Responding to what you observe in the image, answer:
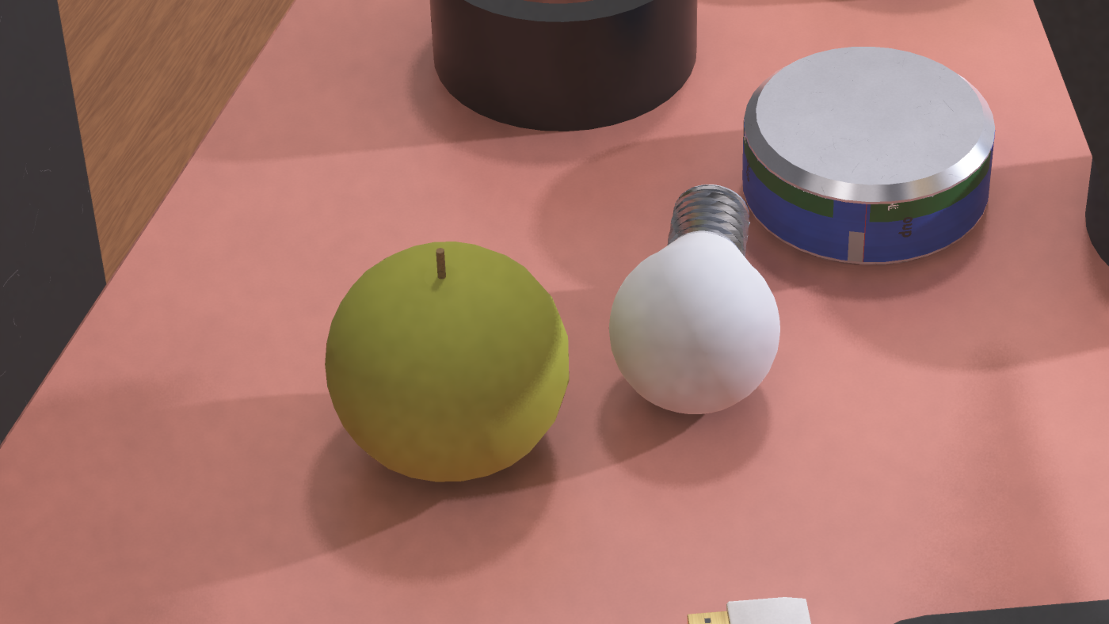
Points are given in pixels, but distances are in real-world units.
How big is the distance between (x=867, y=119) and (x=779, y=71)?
0.040 meters

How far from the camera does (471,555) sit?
2.806 ft

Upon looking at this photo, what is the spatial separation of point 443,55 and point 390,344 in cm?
21.3

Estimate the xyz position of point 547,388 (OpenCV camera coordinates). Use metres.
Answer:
(-0.002, 0.023, 0.850)

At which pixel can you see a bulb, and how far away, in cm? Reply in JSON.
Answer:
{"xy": [697, 311], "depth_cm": 86.3}

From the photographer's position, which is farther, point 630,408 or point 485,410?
point 630,408

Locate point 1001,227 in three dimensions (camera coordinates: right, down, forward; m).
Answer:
(0.153, -0.029, 0.965)

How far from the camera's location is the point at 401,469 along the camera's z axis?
2.810 ft

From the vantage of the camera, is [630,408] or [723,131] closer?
[630,408]

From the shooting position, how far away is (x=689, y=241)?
2.923ft

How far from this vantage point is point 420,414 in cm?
83.6

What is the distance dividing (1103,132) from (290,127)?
336mm

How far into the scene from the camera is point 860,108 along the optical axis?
959 millimetres

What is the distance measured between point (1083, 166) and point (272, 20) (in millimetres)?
1660

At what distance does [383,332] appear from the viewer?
83.8 centimetres

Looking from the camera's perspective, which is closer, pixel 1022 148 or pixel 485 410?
pixel 485 410

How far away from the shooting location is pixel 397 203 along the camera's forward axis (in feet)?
3.225

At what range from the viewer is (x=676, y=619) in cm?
83.4
